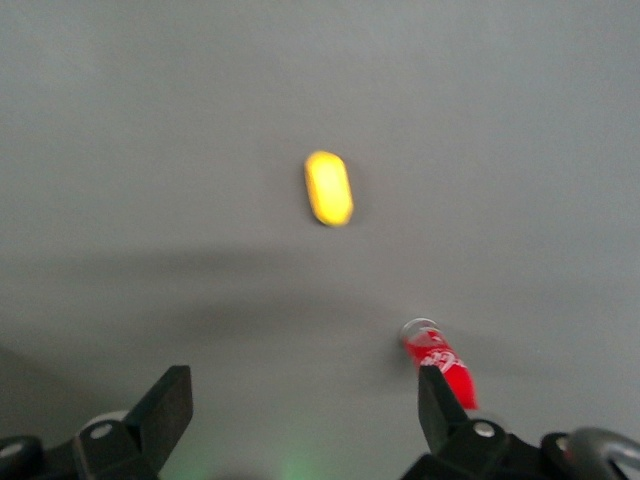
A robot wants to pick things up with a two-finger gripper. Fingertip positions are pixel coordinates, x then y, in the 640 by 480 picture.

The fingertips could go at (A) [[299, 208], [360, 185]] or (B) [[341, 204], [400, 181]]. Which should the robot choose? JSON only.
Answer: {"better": "A", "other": "finger_hits_object"}

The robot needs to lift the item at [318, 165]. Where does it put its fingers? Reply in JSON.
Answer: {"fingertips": [[300, 195], [354, 181]]}

